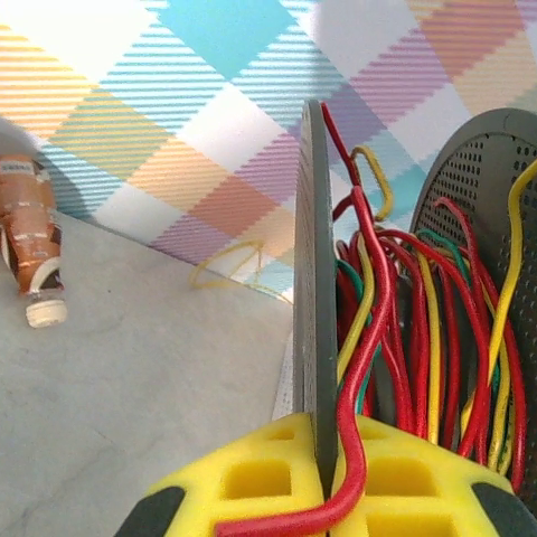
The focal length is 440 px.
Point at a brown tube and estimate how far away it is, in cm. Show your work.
Location: (16, 187)
Edge pixels: (8, 155), (45, 326)
Span in the image = sqrt((45 - 8)**2 + (326 - 155)**2) = 175 px
Physical span ~ 16.6 cm
Distance = focal length * physical span / span in the image = 440 * 16.6 / 175 = 41.7 cm
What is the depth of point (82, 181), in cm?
49.1
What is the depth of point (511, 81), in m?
0.52
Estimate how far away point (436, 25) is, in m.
0.44
